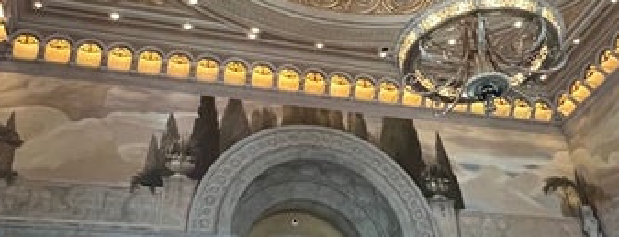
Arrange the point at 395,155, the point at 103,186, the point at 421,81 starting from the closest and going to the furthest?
1. the point at 421,81
2. the point at 103,186
3. the point at 395,155

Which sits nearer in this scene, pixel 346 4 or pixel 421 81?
pixel 421 81

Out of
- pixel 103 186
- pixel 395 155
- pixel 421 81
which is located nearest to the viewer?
pixel 421 81

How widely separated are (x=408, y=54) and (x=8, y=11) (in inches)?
216

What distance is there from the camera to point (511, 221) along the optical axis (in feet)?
31.2

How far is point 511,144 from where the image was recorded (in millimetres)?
10448

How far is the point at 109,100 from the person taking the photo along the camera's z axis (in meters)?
9.05

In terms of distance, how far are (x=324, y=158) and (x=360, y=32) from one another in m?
2.10

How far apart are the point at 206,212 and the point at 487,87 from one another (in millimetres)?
4259

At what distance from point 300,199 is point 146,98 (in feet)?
8.75

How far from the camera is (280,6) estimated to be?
9.79m

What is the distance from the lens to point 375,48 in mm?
10343

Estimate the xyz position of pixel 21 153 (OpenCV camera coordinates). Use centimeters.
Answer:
(-343, 41, 825)

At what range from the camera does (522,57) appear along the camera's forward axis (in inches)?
233

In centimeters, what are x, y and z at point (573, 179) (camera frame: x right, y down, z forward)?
(417, 95, 1031)

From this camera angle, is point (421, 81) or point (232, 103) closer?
point (421, 81)

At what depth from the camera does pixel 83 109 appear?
8.86 meters

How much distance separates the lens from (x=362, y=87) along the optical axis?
1034 centimetres

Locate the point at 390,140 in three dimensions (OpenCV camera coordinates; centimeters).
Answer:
(122, 32, 992)

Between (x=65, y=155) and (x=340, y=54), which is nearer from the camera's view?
(x=65, y=155)

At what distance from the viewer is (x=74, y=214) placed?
8033 mm

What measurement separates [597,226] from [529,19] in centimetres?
524

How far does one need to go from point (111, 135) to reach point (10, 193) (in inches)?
54.1
